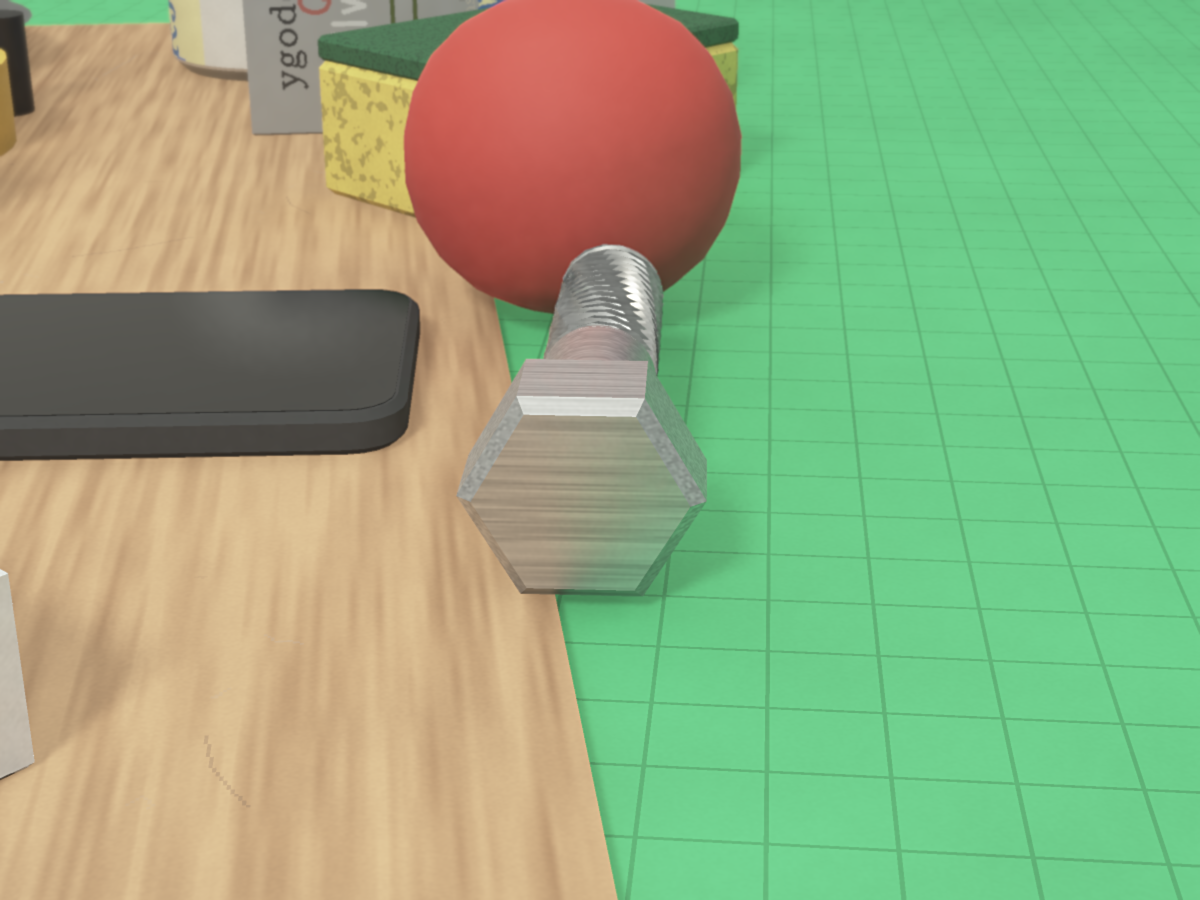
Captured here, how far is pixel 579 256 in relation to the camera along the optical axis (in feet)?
1.14

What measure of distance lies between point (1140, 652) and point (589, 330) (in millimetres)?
101

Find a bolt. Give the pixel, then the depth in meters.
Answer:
[589, 444], 0.258 meters

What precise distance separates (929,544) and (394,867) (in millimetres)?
117

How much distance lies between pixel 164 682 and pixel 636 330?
10.3cm

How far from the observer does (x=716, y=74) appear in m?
0.37

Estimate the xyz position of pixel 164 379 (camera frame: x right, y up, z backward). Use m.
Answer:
(-0.078, 0.013, -0.329)

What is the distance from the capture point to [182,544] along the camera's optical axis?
28.5 cm

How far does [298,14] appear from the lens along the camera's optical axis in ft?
1.72

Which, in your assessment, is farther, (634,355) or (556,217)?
(556,217)

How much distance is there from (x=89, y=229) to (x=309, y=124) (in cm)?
10.6

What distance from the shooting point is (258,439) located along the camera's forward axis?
314 mm

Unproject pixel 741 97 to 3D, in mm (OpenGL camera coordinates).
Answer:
(46, 115, -597)

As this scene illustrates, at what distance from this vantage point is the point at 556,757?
22.9 cm

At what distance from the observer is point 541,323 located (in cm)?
39.0

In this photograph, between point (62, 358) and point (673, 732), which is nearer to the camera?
point (673, 732)

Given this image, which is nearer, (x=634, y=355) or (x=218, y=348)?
(x=634, y=355)

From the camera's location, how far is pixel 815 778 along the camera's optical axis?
0.23m
